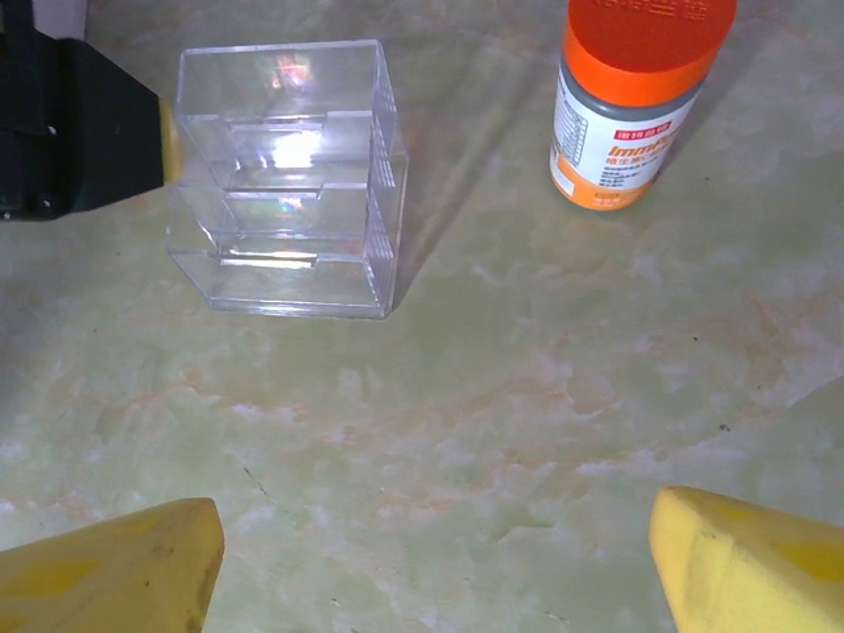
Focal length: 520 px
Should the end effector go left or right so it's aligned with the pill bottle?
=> Right.
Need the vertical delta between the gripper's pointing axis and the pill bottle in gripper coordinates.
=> Up 3.1 inches.
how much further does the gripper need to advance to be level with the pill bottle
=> 4.5 inches.
